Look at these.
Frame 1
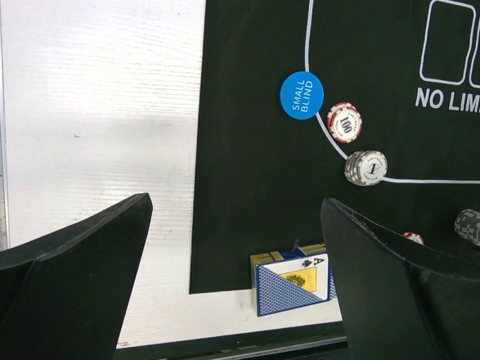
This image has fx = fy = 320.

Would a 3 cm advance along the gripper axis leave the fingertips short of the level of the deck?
yes
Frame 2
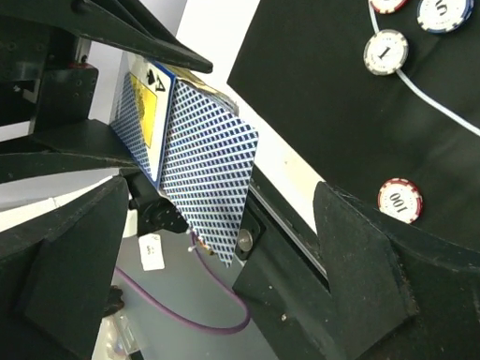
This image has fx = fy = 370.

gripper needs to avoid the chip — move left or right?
left
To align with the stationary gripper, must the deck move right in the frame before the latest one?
no
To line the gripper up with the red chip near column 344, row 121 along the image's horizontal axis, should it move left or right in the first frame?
right
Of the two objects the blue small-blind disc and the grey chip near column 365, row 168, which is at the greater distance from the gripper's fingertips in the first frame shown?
the grey chip
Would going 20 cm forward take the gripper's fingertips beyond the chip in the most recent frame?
yes
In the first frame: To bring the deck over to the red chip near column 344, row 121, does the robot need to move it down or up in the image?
up
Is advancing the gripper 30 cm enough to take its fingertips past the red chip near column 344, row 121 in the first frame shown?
yes
